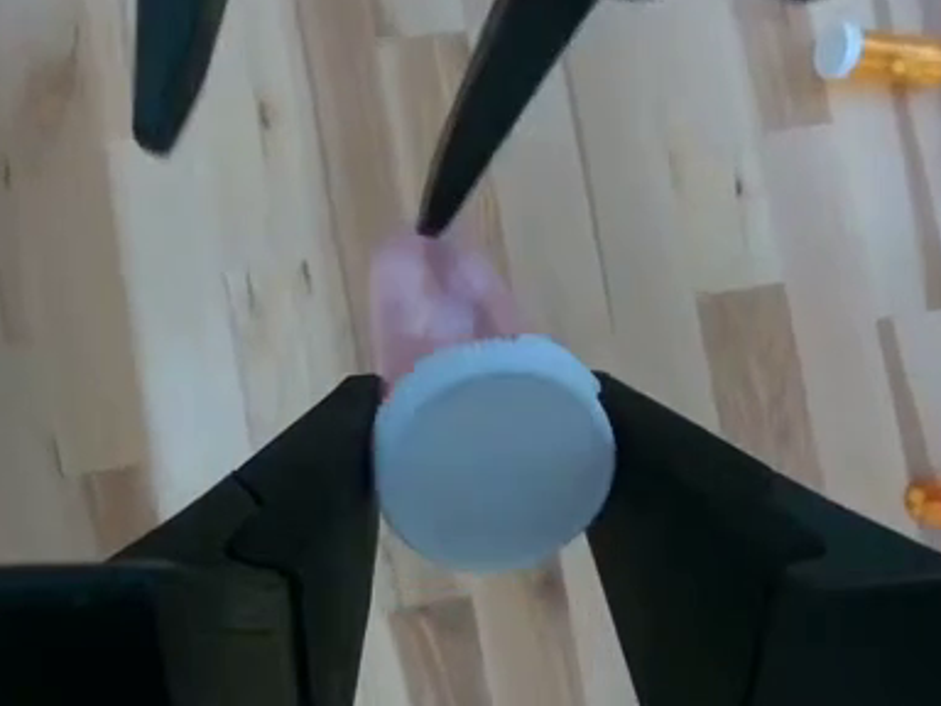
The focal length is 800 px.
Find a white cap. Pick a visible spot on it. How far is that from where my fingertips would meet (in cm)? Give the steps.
Where the fingertips would meet: at (476, 411), depth: about 11.0 cm
White cap: at (496, 459), depth: about 8.5 cm
Forward = object depth - fingertip depth = 8.5 - 11.0 = -2.5 cm
Right of the fingertips: about 0.0 cm
Down from the fingertips: about 0.1 cm
Total distance = sqrt(forward^2 + right^2 + down^2) = sqrt((-2.5)^2 + 0.0^2 + 0.1^2) = 2.5 cm
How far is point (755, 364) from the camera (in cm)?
38.1
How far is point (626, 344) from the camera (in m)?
0.376
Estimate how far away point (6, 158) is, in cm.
35.7
